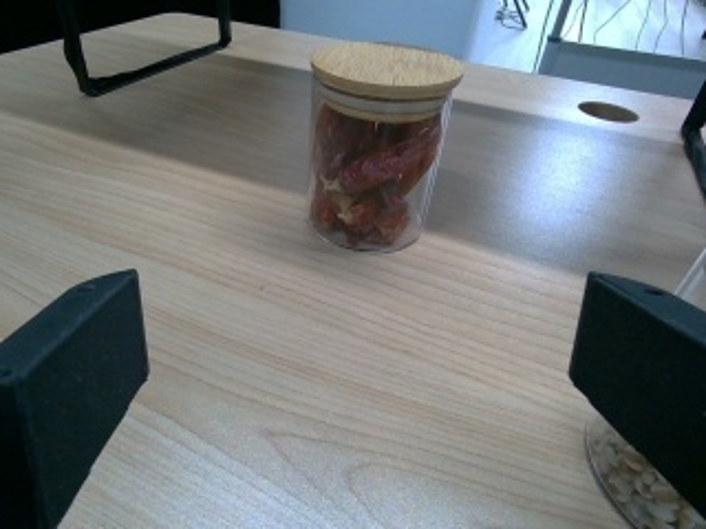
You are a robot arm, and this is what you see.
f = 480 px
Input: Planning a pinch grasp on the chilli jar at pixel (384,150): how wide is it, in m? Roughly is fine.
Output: 0.06 m.
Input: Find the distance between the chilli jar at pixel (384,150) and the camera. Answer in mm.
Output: 215 mm.
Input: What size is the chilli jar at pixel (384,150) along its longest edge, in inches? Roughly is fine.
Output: 4 in.
